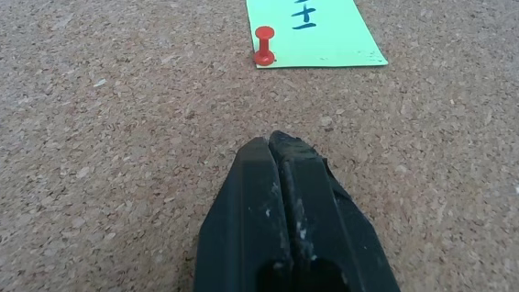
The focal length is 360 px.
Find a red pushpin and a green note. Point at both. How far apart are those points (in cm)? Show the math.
Red pushpin: pixel (264, 58), depth ≈ 13.5 cm
Green note: pixel (305, 1), depth ≈ 16.9 cm
Offset in the image plane ≈ 3.9 cm
Depth offset = 16.9 − 13.5 = 3.4 cm
Total distance = √(offset in the image plane² + depth offset²) = √(3.9² + 3.4²) = 5.2 cm
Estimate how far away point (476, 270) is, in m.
0.09
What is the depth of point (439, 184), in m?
0.11
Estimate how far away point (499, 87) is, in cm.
13.6
